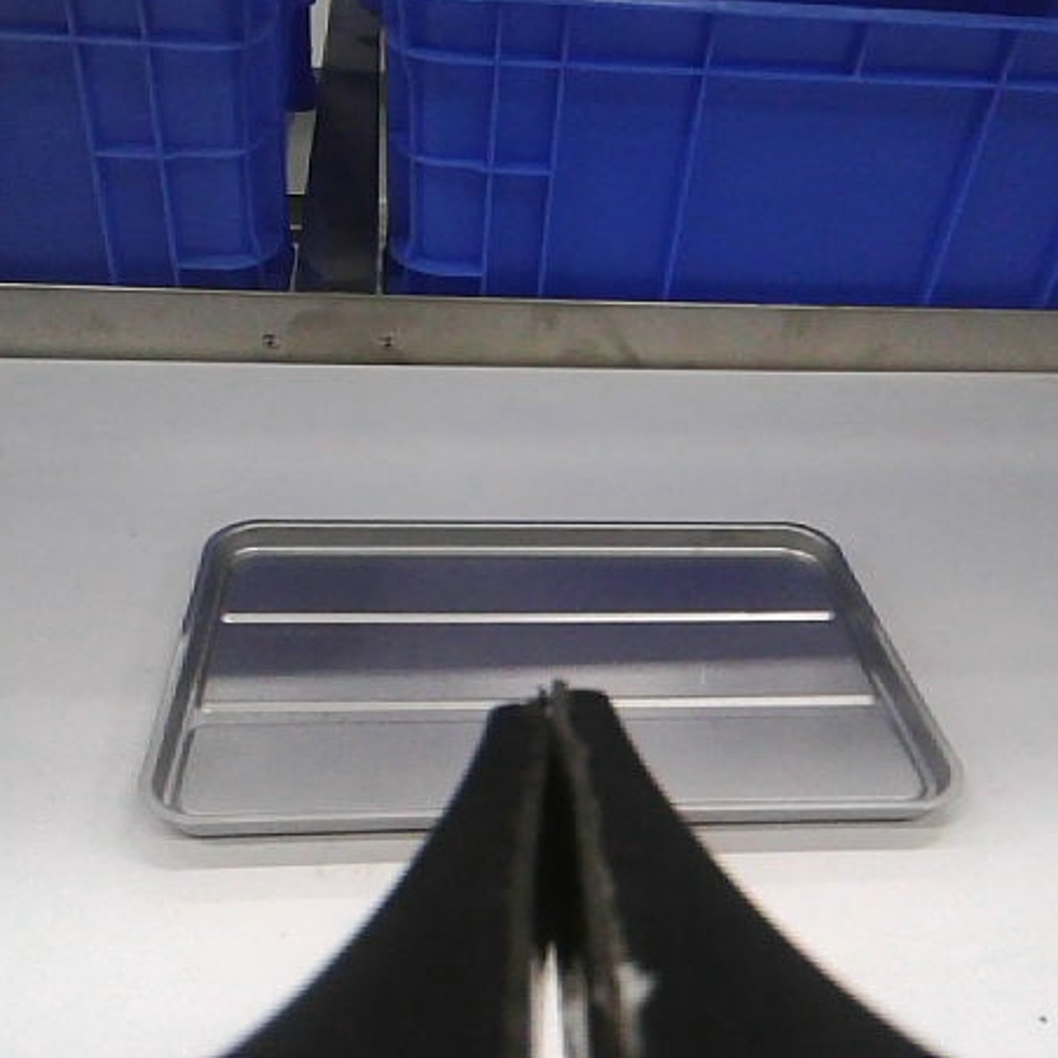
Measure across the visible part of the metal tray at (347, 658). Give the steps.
Actual size ≈ 24.2 cm
Edges: (172, 678), (909, 678)
Apparent size = 909 − 172 = 737 px
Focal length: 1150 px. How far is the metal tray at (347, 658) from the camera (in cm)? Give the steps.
Depth = focal length × actual size ÷ apparent size = 1150 × 24.2 ÷ 737 = 37.8 cm
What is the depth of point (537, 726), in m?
0.10
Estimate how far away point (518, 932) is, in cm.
7.4
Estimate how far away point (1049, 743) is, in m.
0.38
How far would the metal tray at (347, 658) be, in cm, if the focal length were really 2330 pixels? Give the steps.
Depth = focal length × actual size ÷ apparent size = 2330 × 24.2 ÷ 737 = 76.5 cm
